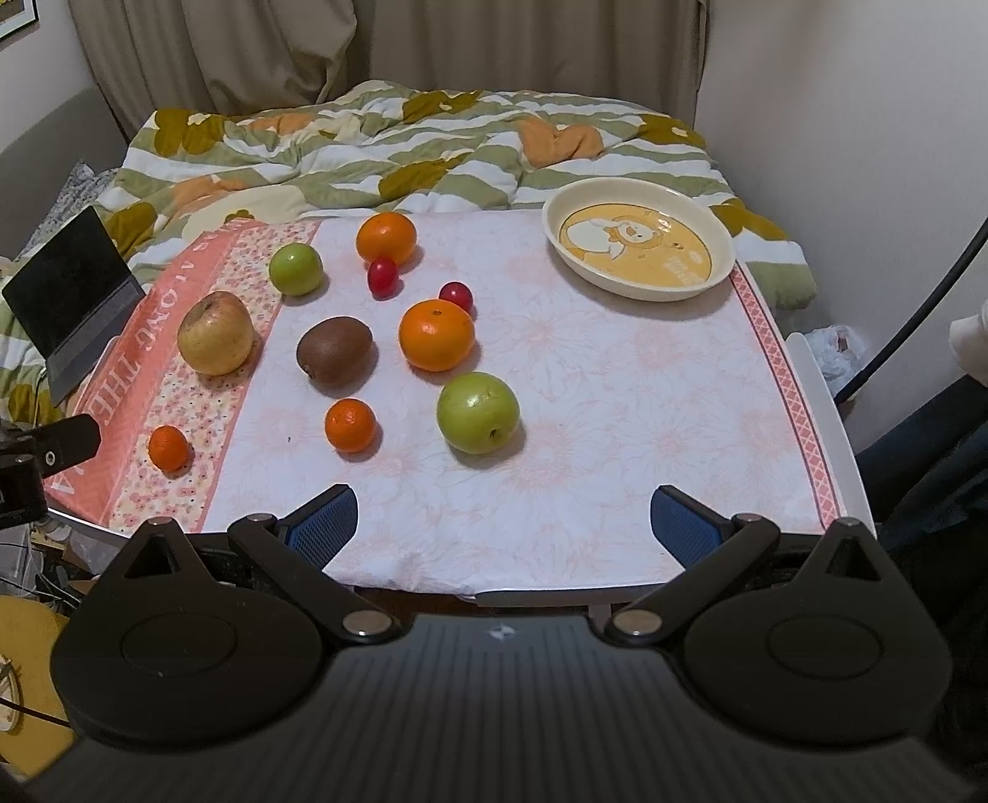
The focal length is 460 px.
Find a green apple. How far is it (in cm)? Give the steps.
Pixel: (478, 414)
Endpoints: (440, 430), (513, 394)
Size in pixels = √((513 - 440)² + (430 - 394)²) = 81 px
Real size ≈ 5.2 cm
Depth = focal length × real size / size in pixels = 460 × 5.2 / 81 = 29.5 cm
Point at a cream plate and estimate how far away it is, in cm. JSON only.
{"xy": [643, 241], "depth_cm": 45.8}
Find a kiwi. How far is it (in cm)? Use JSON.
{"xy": [334, 349], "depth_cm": 32.8}
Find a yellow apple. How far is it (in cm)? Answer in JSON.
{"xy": [217, 330], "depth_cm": 31.9}
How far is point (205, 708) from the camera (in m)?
0.034
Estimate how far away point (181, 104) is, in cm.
112.9
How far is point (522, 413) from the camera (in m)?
0.336
